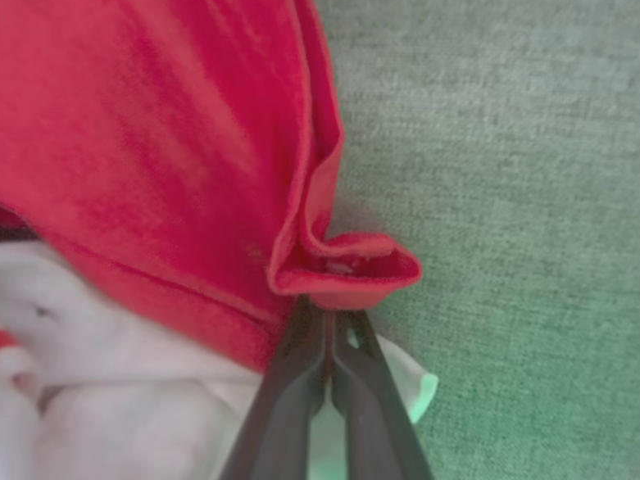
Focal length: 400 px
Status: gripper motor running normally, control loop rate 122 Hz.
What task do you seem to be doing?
Handling or folding cloth
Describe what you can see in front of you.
A piece of red fabric and some white fabric lie bunched together on a greenish-grey woven surface. My dark gripper reaches in from the bottom, with its tips at a folded corner of the red fabric.
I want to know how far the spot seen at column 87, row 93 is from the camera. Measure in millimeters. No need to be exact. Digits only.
73
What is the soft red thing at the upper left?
It is a piece of red fabric with a folded, hemmed edge.
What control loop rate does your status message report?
The reported control loop rate is 122 Hz.
